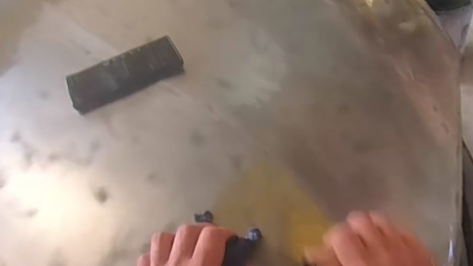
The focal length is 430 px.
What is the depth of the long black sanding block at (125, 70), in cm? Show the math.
Edge pixels: (70, 97), (179, 52)
Real size: about 17.3 cm
Size in the image = sqrt((179 - 70)^2 + (97 - 52)^2) = 118 px
Depth = focal length * real size / size in the image = 430 * 17.3 / 118 = 63.0 cm
